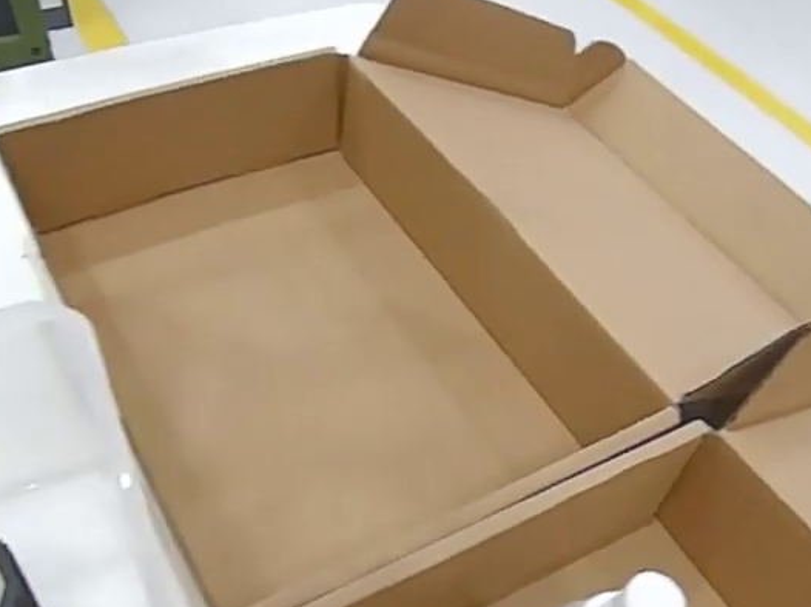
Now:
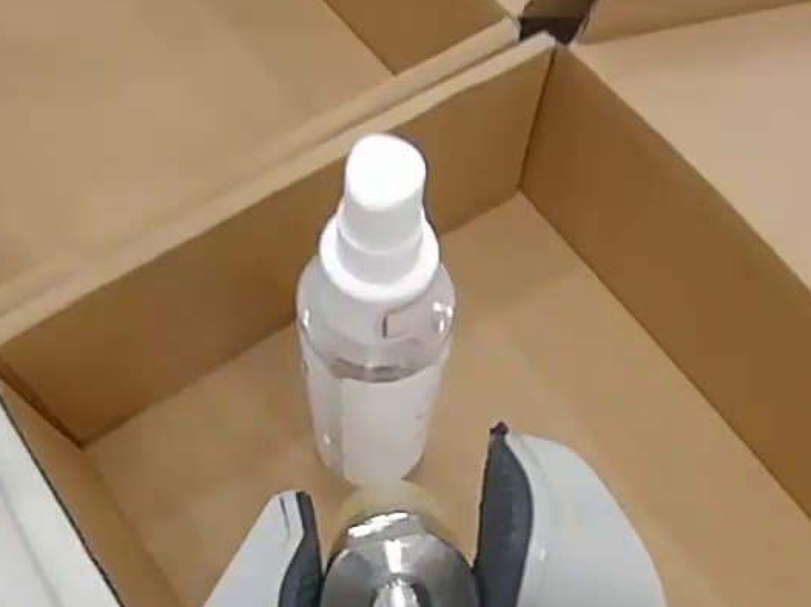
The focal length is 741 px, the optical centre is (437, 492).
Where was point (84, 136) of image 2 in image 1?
[301, 435]
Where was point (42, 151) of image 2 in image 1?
[266, 445]
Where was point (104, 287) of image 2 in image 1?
[356, 603]
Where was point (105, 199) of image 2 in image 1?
[316, 491]
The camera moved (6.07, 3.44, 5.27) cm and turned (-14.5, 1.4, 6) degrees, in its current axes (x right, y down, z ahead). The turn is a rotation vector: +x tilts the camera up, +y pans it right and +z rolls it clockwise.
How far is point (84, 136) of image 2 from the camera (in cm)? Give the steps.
In image 1: (301, 435)
Lens distortion: too large to triangulate
Depth ≈ 29.7 cm
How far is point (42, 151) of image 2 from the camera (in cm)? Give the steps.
In image 1: (266, 445)
Lens distortion: too large to triangulate
Depth ≈ 29.4 cm
